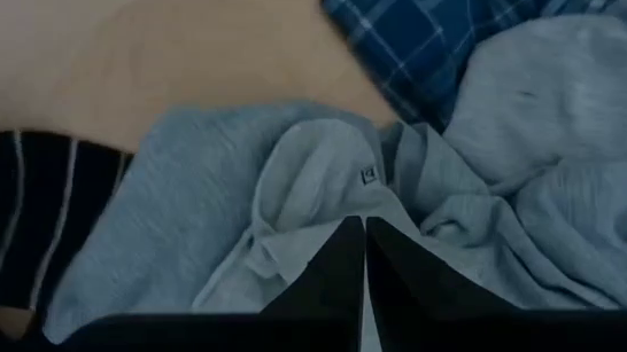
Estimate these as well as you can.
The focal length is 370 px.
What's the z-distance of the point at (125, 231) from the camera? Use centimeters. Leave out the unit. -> 16.4
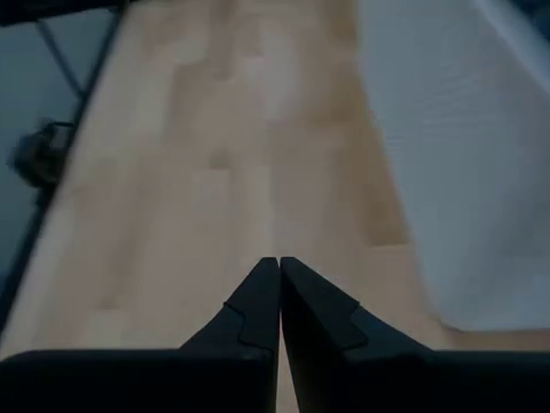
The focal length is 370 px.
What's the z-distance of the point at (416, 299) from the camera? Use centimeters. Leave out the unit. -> 30.3
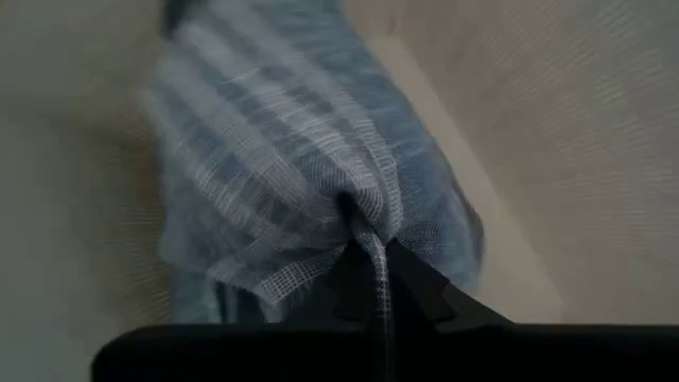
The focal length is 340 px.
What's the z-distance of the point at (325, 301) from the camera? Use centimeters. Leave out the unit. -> 6.4
